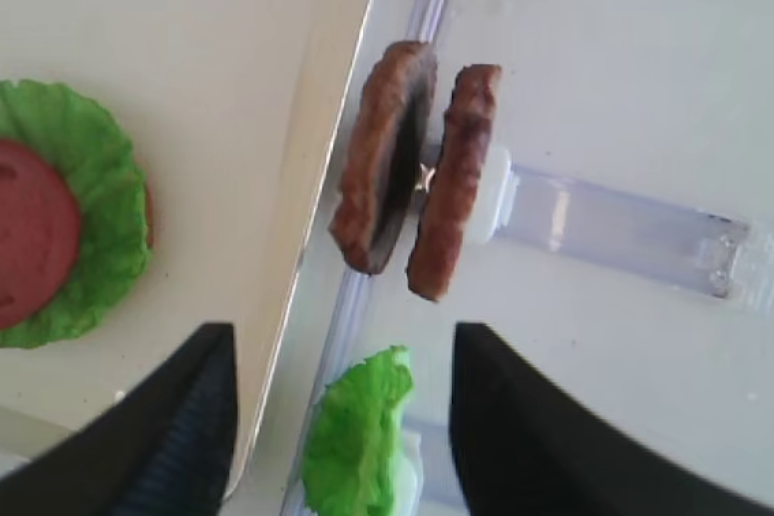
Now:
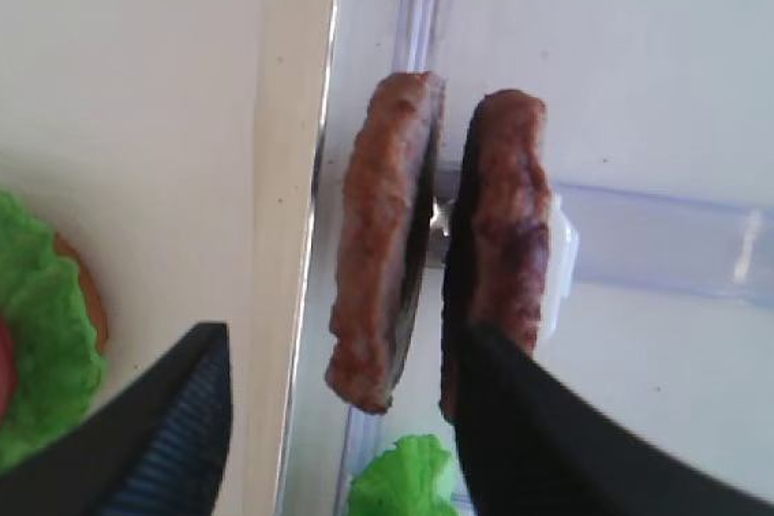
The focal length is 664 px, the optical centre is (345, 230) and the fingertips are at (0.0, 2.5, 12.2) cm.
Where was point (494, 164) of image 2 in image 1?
[462, 87]
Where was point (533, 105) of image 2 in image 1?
[493, 66]
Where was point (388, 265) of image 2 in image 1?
[385, 136]
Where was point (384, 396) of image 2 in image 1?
[370, 250]
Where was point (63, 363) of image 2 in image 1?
[116, 251]
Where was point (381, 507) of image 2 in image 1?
[347, 414]
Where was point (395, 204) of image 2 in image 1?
[394, 98]
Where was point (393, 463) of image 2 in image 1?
[362, 375]
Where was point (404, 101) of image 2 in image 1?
[409, 49]
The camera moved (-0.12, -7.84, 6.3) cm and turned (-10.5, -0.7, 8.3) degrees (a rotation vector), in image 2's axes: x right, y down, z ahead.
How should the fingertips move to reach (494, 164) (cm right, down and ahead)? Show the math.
In image 1: (462, 87)
Lens distortion: small
Corrected for the turn = (462, 87) rotated by (10.5, 0.7, -8.3) degrees = (445, -65)
Disparity in y = -65 - 164 = -229 px
Pixels from centre = -65 - 230 = -295 px
Depth = (focal length * move down - pixels from centre * move ahead) / disparity = (664 * (-7.84) - (-295) * 6.3) / (-229) = (-5205.76 - (-1858.5)) / (-229) = -3347.26 / (-229) = 14.6 cm
Right of the camera = (x - centre x) * depth / focal length = (494 - 345) * 14.6 / 664 = 3.3 cm
Down from the camera = (y - centre y) * depth / focal length = (164 - 230) * 14.6 / 664 = -1.5 cm
From the fingertips = (right, down, depth) - fingertips = (3.3, -1.5, 14.6) - (0.0, 2.5, 12.2) = (3.3, -4.0, 2.4) cm
Between the fingers? no
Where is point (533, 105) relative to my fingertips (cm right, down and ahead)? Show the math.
In image 1: (493, 66)
Lens distortion: small
Corrected for the turn = (493, 66) rotated by (10.5, 0.7, -8.3) degrees = (476, -93)
Disparity in y = -93 - 105 = -198 px
Pixels from centre = -93 - 230 = -323 px
Depth = (focal length * move down - pixels from centre * move ahead) / disparity = (664 * (-7.84) - (-323) * 6.3) / (-198) = (-5205.76 - (-2034.9)) / (-198) = -3170.86 / (-198) = 16.0 cm
Right of the camera = (x - centre x) * depth / focal length = (533 - 345) * 16.0 / 664 = 4.5 cm
Down from the camera = (y - centre y) * depth / focal length = (105 - 230) * 16.0 / 664 = -3.0 cm
From the fingertips = (right, down, depth) - fingertips = (4.5, -3.0, 16.0) - (0.0, 2.5, 12.2) = (4.5, -5.5, 3.8) cm
Between the fingers? no
